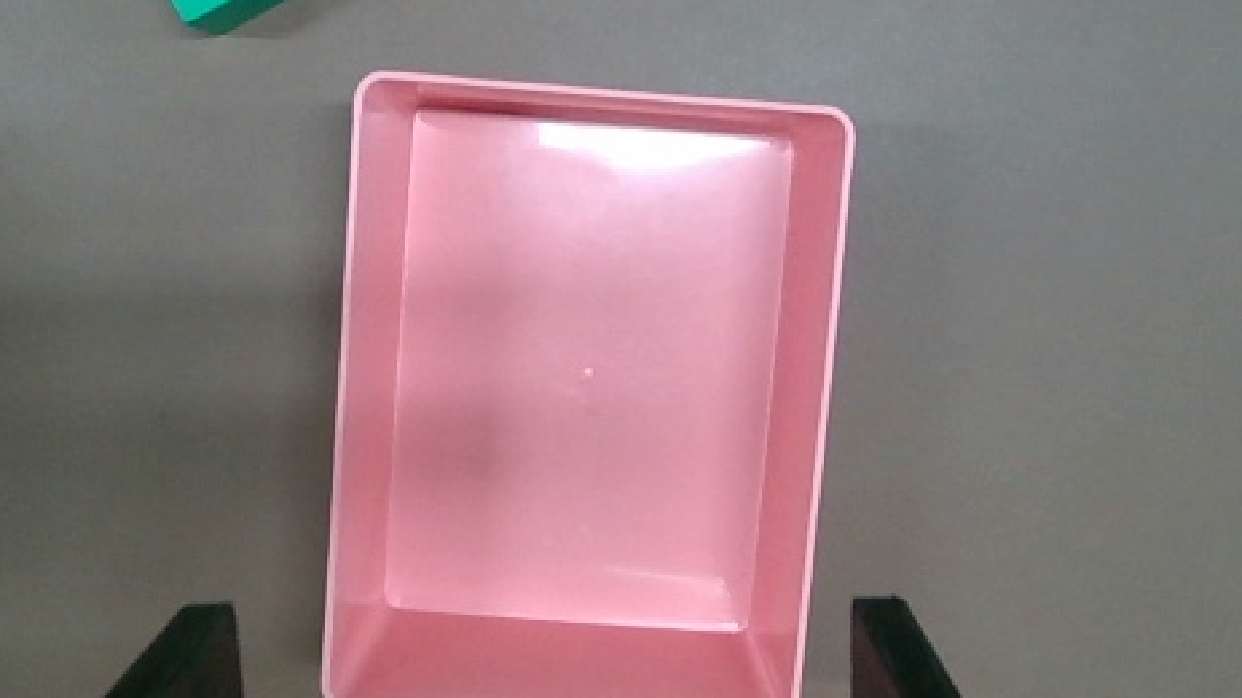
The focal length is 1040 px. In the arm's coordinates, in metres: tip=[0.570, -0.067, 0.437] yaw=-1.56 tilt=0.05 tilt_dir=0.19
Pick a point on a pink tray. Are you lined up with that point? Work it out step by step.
Pink tray: pixel (594, 275)
Spot straight below the gripper: (597, 289)
Error right in the picture ≈ -0.002 m
Error up in the picture ≈ 0.008 m
Picture right, in the arm's axes = (cos(yaw), sin(yaw)) = (cos(-1.56), sin(-1.56)) = (0.011, -1.000)
Picture up, in the arm's axes = (-sin(yaw), cos(yaw)) = (1.000, 0.011)
Move = error right × picture right + error up × picture up = -0.002 × (0.011, -1.000) + 0.008 × (1.000, 0.011) = (0.008, 0.002) m
Target = tip + move = (0.570, -0.067) + (0.008, 0.002) = (0.578, -0.065) m
Distance to move = √(0.008² + 0.002²) = 0.008 m
Lined up (within 0.02 m)? 0.008 < 0.02, so yes
